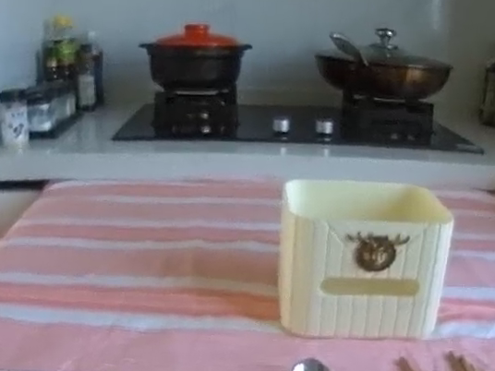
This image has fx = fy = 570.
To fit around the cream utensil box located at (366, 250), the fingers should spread 16 centimetres.
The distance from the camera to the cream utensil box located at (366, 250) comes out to 51 centimetres.
